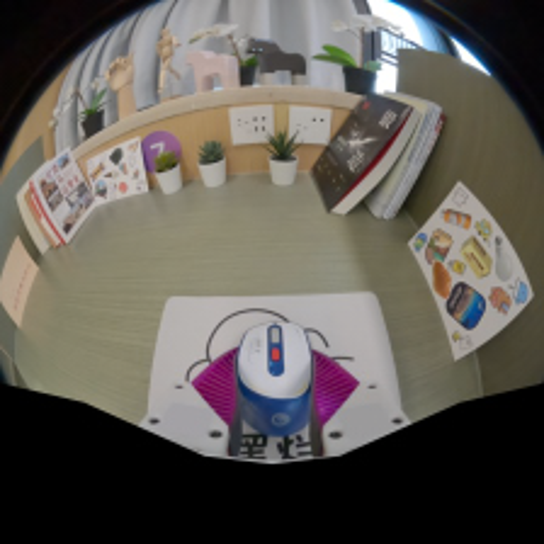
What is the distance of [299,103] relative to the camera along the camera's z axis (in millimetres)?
322

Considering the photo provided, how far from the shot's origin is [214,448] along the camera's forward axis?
5.4 cm

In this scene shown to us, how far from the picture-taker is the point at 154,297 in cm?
24.6

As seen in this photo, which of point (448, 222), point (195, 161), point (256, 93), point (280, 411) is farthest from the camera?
point (195, 161)

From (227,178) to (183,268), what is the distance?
0.263 metres

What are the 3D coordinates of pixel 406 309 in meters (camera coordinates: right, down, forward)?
(0.170, 0.048, 0.227)

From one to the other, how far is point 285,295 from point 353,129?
33.3 cm

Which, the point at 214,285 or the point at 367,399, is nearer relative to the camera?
the point at 367,399

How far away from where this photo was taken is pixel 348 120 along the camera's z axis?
1.090 feet

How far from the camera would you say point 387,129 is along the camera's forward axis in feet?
0.757

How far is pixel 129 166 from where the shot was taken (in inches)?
14.97

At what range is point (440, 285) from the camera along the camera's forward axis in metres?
0.226

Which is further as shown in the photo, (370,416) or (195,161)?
(195,161)

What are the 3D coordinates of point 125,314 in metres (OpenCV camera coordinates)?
(-0.196, 0.057, 0.228)

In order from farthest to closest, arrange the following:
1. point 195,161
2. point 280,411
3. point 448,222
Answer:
point 195,161 → point 448,222 → point 280,411

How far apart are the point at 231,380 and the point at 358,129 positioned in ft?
1.360

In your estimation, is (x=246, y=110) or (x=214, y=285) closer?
(x=214, y=285)

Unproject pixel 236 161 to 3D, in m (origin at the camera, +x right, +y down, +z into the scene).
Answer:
(-0.079, -0.245, 0.425)

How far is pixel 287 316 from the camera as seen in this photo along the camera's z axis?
227 mm

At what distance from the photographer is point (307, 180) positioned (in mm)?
426

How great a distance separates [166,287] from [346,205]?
30.4 centimetres

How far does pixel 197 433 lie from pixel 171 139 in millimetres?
505

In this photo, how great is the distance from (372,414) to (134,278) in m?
0.321
